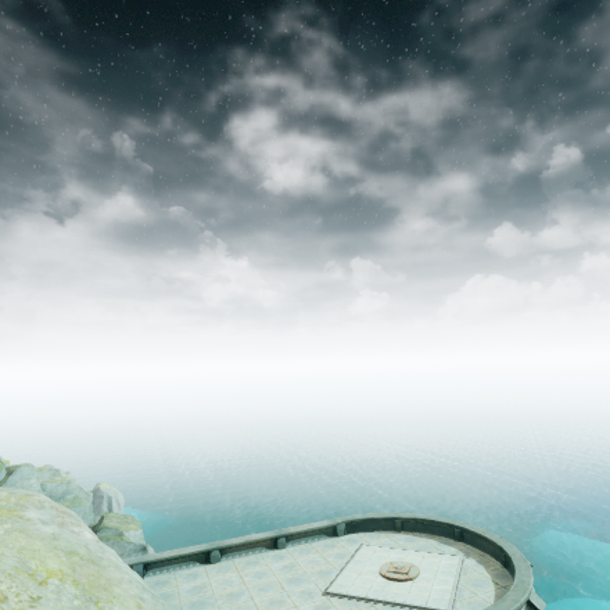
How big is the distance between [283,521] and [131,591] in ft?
211

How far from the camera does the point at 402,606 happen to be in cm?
1792

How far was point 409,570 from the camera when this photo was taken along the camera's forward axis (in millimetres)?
20627

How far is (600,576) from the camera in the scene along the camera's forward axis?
4272cm

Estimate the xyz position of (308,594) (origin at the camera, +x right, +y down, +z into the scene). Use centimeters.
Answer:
(30, 1326, 1960)

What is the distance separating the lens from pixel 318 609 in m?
18.3

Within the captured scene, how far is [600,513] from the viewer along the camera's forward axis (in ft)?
238

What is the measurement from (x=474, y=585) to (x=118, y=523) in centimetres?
2001

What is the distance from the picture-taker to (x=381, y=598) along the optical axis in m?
18.6

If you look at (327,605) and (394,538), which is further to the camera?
(394,538)

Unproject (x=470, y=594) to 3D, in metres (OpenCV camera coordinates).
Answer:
(7.49, 12.96, 18.46)

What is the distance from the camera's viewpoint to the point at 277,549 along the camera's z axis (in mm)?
24664

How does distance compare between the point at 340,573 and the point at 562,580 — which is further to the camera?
the point at 562,580

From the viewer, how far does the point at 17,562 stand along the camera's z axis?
16022mm

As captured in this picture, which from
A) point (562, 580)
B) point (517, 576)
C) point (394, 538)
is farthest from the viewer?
point (562, 580)

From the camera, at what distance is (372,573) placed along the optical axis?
20.9m

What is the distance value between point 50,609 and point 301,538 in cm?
1366

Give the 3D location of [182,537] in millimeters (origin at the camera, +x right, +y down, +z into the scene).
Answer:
(-18535, 36653, 69601)

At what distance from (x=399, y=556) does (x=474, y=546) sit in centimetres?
445

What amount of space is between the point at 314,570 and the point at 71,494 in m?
15.7

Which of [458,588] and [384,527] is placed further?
[384,527]

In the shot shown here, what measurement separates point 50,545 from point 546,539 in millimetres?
56762

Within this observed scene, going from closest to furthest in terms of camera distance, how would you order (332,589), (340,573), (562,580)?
(332,589)
(340,573)
(562,580)
